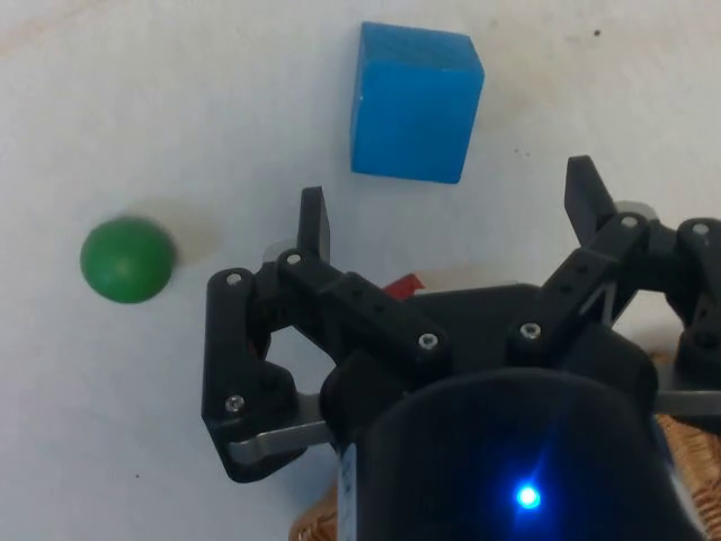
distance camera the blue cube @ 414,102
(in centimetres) 27.1 centimetres
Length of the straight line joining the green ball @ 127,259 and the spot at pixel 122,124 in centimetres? 6.5 centimetres
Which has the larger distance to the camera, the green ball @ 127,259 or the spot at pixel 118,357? the spot at pixel 118,357
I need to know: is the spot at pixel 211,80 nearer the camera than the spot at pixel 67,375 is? yep
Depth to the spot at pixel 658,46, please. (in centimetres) 31.6 centimetres
